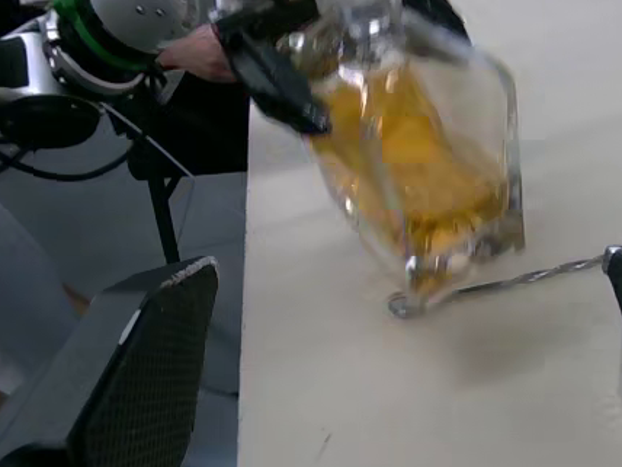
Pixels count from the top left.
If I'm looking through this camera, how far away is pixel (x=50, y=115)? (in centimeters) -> 36.8
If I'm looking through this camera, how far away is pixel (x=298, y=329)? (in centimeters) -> 31.5
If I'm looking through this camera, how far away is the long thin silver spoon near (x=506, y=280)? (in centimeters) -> 29.6
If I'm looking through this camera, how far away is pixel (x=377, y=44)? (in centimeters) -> 17.7
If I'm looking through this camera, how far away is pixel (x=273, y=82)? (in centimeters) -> 20.4
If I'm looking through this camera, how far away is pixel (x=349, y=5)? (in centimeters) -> 17.6
